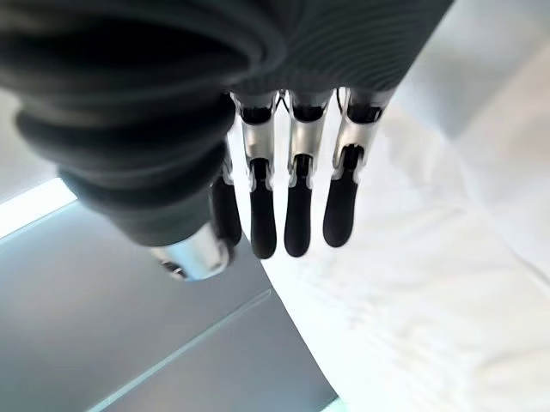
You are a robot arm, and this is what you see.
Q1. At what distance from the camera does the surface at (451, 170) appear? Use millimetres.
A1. 232 mm

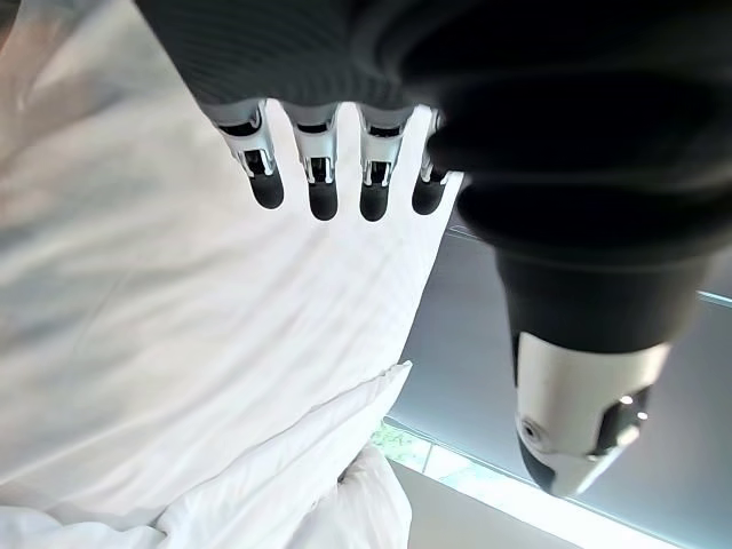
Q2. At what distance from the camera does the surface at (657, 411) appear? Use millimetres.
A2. 1449 mm

